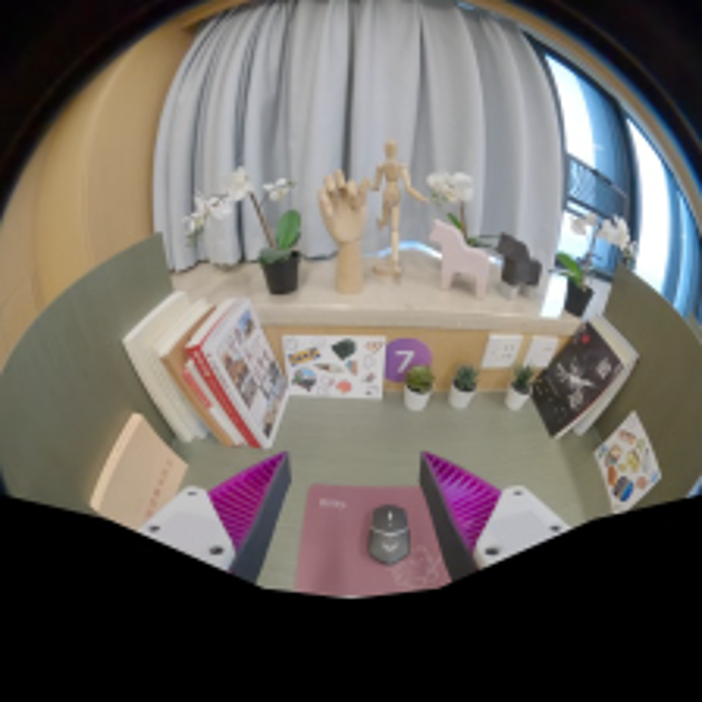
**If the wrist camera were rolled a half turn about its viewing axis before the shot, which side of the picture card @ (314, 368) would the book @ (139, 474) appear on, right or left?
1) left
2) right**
2

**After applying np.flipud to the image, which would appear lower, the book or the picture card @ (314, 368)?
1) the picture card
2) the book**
1

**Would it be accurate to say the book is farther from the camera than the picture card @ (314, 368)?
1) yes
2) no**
2

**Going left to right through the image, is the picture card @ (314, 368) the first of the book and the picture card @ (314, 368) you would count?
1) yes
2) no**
2

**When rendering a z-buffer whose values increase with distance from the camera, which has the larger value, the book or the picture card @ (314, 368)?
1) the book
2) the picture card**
2

